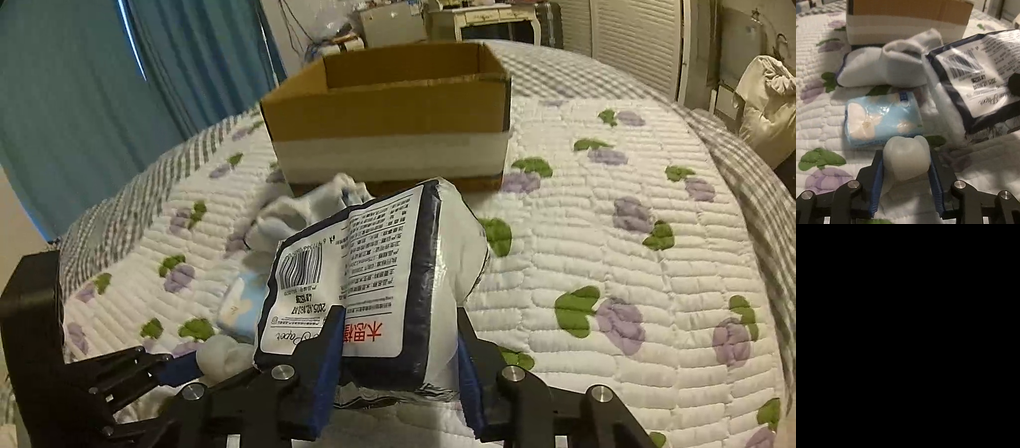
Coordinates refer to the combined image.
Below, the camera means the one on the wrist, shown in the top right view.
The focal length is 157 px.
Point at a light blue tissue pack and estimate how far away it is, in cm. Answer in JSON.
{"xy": [881, 120], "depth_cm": 14.8}
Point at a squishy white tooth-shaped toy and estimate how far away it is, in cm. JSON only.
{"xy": [907, 158], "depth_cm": 9.6}
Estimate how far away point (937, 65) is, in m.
0.12
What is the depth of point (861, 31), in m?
0.20
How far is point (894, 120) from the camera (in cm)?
14.9
